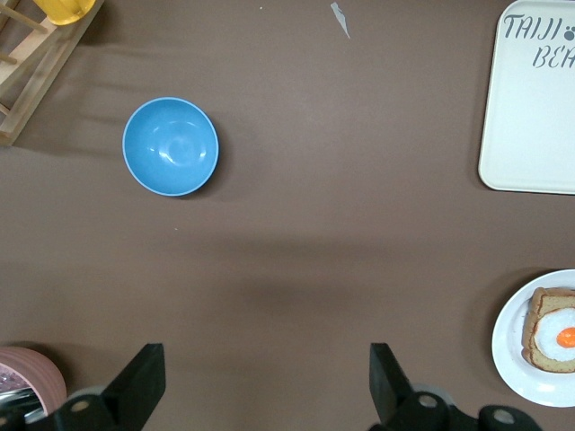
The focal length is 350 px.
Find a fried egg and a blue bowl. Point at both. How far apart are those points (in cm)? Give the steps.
Fried egg: at (555, 327), depth ≈ 51.4 cm
Blue bowl: at (171, 147), depth ≈ 51.7 cm
Offset in the image plane ≈ 63.3 cm
Depth offset = 51.7 − 51.4 = 0.3 cm
Distance = √(offset in the image plane² + depth offset²) = √(63.3² + 0.3²) = 63.3 cm
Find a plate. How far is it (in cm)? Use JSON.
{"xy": [544, 388], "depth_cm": 54.1}
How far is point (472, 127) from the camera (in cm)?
51.1
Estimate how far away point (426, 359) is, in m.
0.563
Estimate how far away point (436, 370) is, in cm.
56.5
